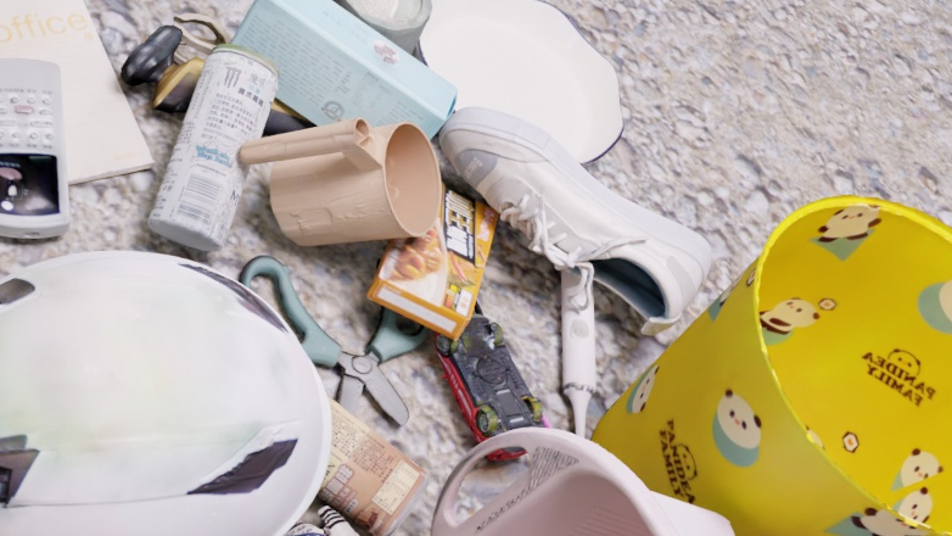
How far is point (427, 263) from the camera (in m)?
0.86
